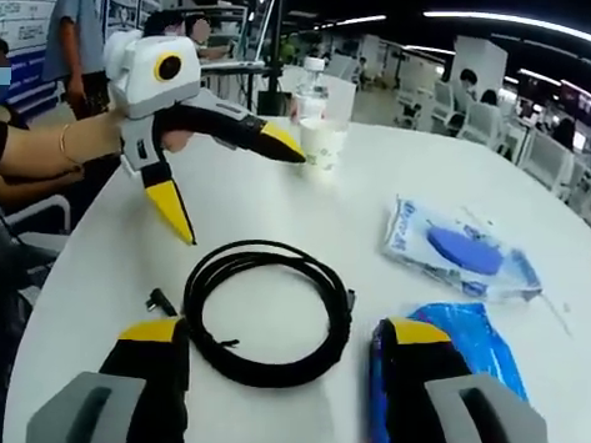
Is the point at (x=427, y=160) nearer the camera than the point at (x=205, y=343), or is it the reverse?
point at (x=205, y=343)
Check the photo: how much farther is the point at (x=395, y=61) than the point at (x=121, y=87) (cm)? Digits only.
427.2
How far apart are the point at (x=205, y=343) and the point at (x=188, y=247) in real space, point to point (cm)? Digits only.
11.9
